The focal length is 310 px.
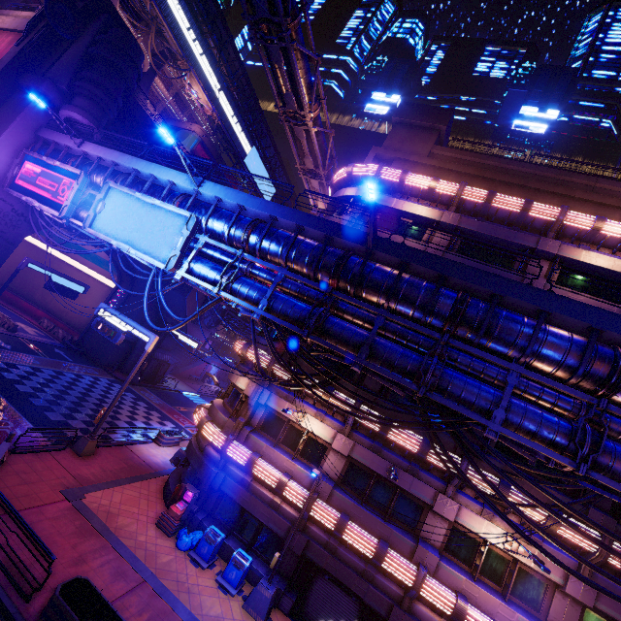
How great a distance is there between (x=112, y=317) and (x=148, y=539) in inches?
493

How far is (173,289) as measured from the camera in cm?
3522

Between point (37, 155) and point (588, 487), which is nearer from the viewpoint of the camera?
point (588, 487)

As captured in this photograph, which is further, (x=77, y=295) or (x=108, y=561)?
(x=77, y=295)

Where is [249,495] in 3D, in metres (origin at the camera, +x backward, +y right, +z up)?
(-15.38, -3.00, -9.16)

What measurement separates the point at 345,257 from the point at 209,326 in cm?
2953

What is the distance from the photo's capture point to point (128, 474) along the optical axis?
678 inches

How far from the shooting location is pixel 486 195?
17.3 meters

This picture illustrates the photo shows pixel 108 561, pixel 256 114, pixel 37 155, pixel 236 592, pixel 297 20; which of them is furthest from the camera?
pixel 256 114

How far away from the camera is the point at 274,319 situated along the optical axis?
1364 centimetres

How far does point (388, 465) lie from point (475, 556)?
481 centimetres

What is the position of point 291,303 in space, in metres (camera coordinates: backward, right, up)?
(-14.11, -0.86, 0.33)

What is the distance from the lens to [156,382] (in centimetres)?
3753

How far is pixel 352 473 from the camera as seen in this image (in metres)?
15.3

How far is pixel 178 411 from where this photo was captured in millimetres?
33000

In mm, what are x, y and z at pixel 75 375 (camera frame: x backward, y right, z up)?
(-27734, -21017, -5764)

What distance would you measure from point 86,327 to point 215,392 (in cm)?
2138

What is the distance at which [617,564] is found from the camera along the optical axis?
37.2 ft

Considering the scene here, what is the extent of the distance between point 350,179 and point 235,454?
1819 centimetres

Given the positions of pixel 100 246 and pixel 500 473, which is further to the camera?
pixel 100 246

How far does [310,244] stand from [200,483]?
1364 cm

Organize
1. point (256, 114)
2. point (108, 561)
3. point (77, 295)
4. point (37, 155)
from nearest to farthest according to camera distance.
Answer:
point (108, 561)
point (37, 155)
point (77, 295)
point (256, 114)

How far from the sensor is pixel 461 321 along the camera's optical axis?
452 inches
